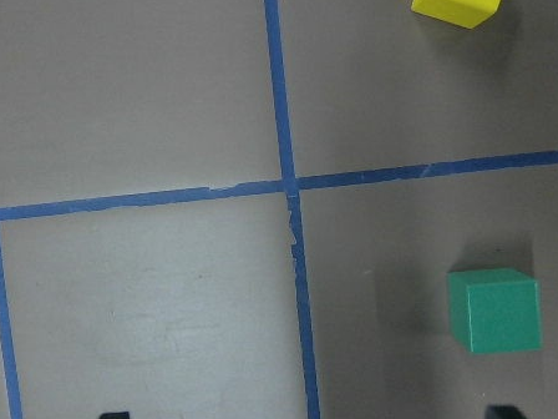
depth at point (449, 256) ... 453 millimetres
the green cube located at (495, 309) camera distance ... 405 millimetres
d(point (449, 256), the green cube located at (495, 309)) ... 61 millimetres
